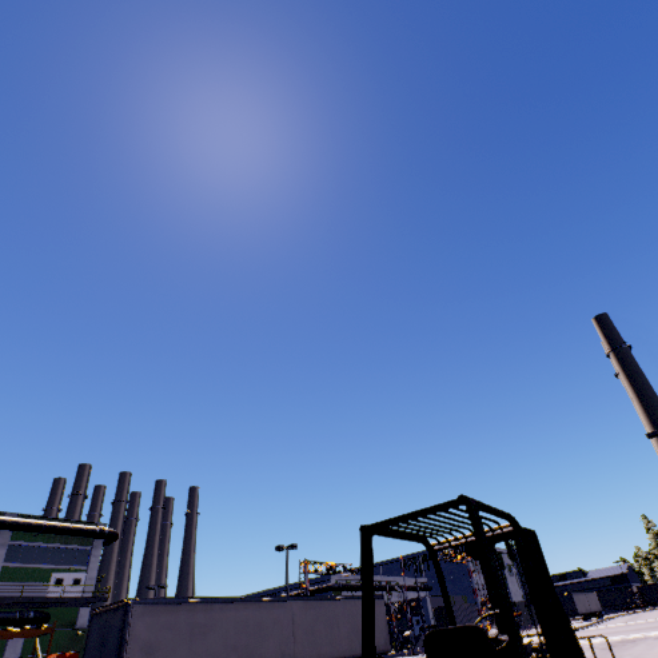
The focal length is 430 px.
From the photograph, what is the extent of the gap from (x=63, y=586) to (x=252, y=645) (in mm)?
32814

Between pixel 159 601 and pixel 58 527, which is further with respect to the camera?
pixel 58 527

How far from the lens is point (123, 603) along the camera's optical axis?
1464 cm

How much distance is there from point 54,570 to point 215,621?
33.1m

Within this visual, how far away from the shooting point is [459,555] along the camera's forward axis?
46.0 m

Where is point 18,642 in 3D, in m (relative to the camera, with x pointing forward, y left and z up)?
(29.26, 20.99, -21.63)

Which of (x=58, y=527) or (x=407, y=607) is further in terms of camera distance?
(x=58, y=527)

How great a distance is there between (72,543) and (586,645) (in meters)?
44.0

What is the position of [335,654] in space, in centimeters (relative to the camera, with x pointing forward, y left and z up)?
(1952, -42, -1587)

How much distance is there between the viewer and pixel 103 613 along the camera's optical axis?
15221 mm

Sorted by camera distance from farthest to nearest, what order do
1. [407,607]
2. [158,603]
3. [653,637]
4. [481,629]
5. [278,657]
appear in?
1. [407,607]
2. [653,637]
3. [278,657]
4. [158,603]
5. [481,629]

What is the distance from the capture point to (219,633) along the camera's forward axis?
16.1m

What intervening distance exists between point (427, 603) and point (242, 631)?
6026 cm

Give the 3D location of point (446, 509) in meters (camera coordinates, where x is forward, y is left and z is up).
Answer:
(2.65, -0.78, -1.20)

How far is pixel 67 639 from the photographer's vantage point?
3140 cm

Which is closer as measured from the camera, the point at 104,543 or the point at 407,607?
the point at 407,607

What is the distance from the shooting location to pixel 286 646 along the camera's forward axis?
17.9 meters

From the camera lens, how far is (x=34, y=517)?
40.6m

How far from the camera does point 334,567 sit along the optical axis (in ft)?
139

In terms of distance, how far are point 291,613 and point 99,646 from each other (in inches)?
310

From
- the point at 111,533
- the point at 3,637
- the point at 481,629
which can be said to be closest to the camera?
the point at 481,629

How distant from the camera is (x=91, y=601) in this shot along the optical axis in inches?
1484

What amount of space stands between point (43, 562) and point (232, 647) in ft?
109
